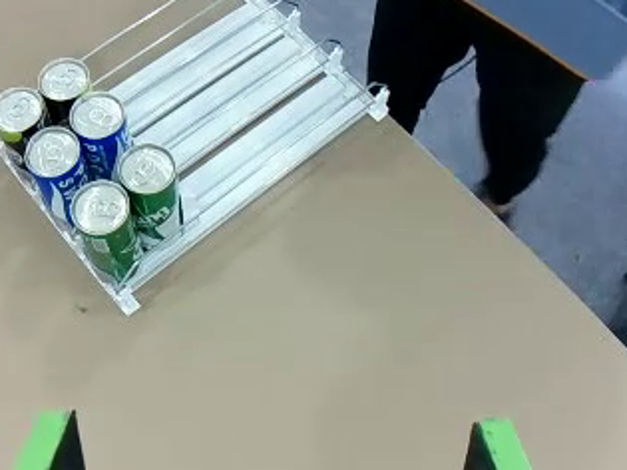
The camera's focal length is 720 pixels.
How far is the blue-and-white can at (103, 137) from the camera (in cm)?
70.2
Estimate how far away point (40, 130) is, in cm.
66.9
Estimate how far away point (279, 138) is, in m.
0.796
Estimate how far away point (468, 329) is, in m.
0.723
